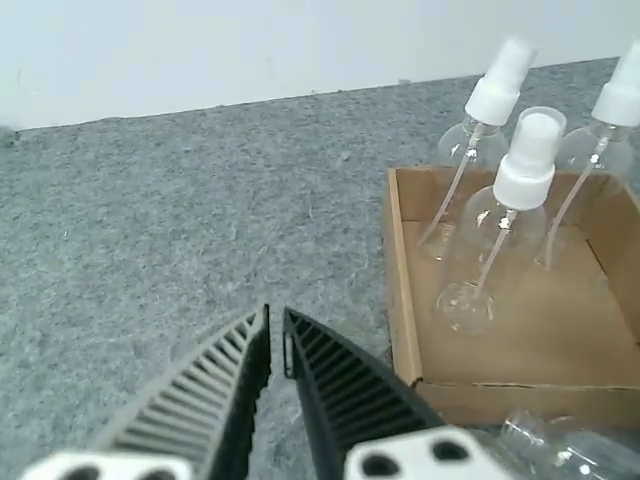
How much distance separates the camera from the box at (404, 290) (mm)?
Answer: 289
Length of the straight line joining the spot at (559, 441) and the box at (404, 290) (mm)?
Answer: 123
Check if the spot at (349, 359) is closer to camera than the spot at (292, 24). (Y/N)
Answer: Y
